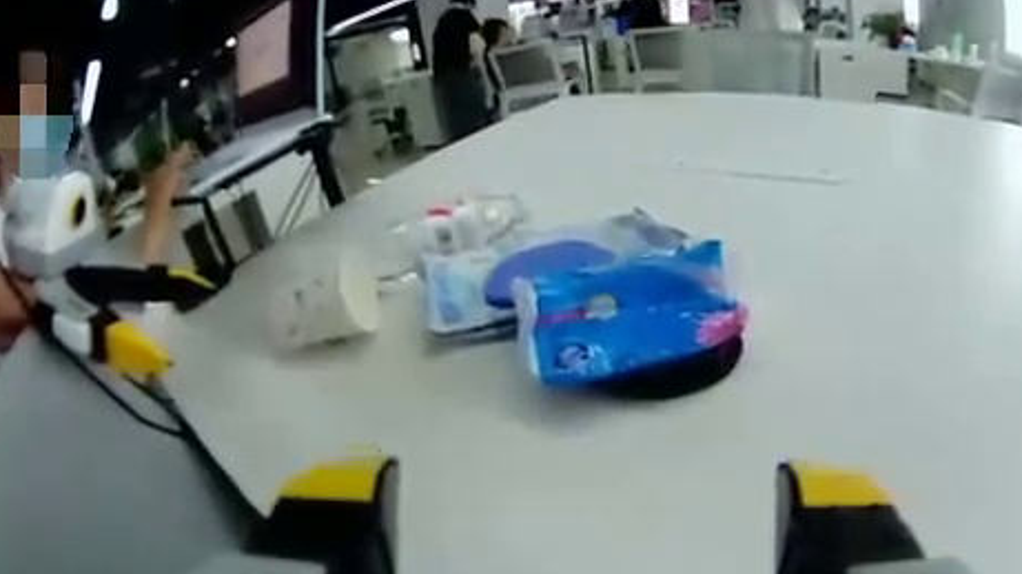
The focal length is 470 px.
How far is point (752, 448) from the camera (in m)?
0.22
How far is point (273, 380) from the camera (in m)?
0.32
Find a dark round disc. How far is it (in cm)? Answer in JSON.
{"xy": [688, 371], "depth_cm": 26.1}
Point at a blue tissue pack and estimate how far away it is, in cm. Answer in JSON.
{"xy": [626, 320], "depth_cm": 27.6}
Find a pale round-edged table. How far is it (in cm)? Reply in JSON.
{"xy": [958, 302], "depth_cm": 27.6}
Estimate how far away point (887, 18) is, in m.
2.48
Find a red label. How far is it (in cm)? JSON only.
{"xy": [442, 209], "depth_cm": 42.8}
